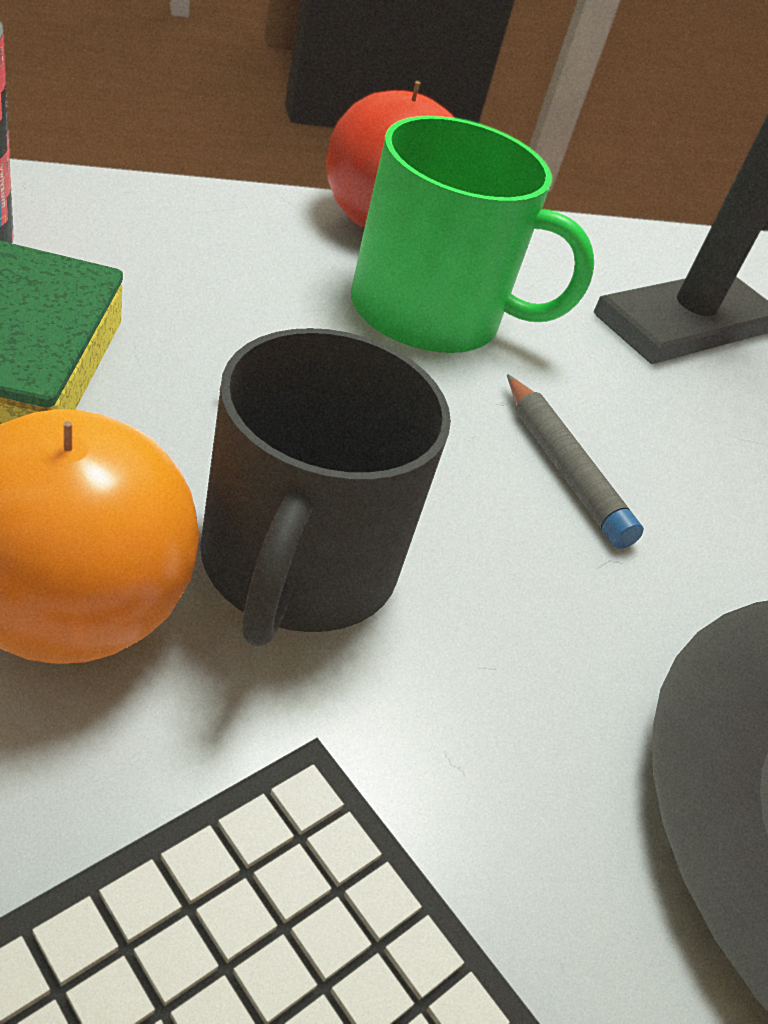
Query: quick q: the mug located at (342, 514) under 60 cm from the cam?
Result: Yes.
Query: Measure the straight-line distance from the spot at (1, 422) to the mug located at (342, 514). Use a full sentence.
Result: The vector from the spot at (1, 422) to the mug located at (342, 514) has a length of 16.0 cm.
Query: checking depth order, the spot at (648, 201) or the marker located at (576, 467) nearer the camera? Use a full sentence.
Result: Out of the spot at (648, 201) and the marker located at (576, 467), closest to the camera is the marker located at (576, 467).
Query: Please report the distance between the lens and the spot at (739, 588). Use a full sentence.
Result: The spot at (739, 588) is at a depth of 43.4 cm.
Query: Estimate depth: the spot at (1, 422). Use a full sentence.
Result: From the lens, the spot at (1, 422) is about 39.0 cm away.
Query: Give me the depth of the spot at (379, 174). Use a full sentence.
Result: Relative to the camera, the spot at (379, 174) sits at a depth of 48.1 cm.
Query: What distance separates the spot at (557, 977) from the camera? Use a full sentence.
Result: The spot at (557, 977) has a depth from the camera of 29.4 cm.
Query: Along the viewing direction, how far away is the spot at (350, 326)? Use a full sentence.
Result: The z-distance from the camera to the spot at (350, 326) is 51.2 cm.
